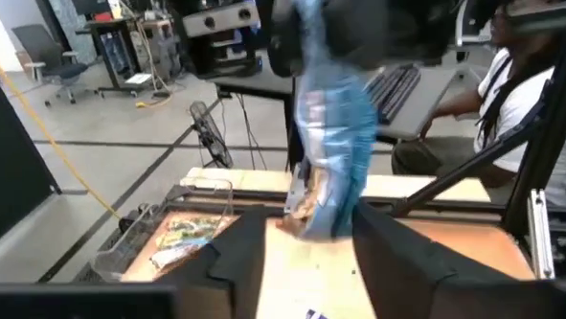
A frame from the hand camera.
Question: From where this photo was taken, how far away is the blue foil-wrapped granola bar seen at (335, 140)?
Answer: 10 cm from the camera.

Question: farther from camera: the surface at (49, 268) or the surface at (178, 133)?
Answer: The surface at (178, 133) is the more distant one.

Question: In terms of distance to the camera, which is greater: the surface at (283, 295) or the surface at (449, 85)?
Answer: The surface at (449, 85), I'd say.

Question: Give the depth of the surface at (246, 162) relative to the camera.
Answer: 247 cm or so.

